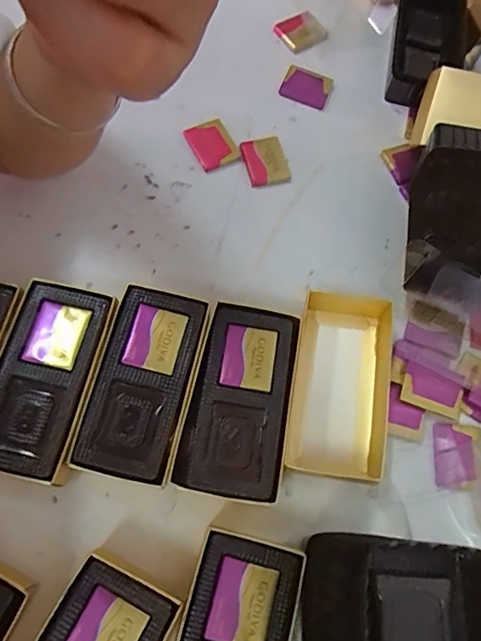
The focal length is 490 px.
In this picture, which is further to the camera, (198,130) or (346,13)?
(346,13)

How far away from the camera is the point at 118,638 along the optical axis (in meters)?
0.245

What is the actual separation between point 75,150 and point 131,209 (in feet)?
0.269

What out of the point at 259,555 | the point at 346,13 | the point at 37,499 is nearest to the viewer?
the point at 259,555

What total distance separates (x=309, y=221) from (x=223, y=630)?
276 mm

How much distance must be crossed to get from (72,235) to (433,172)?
25.6 centimetres

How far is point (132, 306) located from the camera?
306 millimetres

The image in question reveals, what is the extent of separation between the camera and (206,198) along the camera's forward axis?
1.227 ft

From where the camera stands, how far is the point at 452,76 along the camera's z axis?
355mm

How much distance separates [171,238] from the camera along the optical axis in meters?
0.361

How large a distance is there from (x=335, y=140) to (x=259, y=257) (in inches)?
5.27

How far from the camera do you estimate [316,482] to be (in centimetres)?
30.8

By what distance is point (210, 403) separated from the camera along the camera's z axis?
0.291m

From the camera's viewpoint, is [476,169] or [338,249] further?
[338,249]

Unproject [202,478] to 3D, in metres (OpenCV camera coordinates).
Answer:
(-0.021, 0.088, 0.275)

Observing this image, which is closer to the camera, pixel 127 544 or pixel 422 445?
pixel 127 544

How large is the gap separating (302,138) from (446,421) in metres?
0.247

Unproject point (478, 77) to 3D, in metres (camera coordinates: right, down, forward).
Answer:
(0.170, -0.174, 0.351)

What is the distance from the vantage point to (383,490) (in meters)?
0.312

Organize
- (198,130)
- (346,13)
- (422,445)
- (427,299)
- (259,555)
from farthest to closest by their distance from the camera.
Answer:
1. (346,13)
2. (198,130)
3. (427,299)
4. (422,445)
5. (259,555)

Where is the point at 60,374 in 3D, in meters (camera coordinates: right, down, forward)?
(-0.107, 0.032, 0.290)

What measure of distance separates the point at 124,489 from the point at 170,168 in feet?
0.774

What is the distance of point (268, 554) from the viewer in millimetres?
266
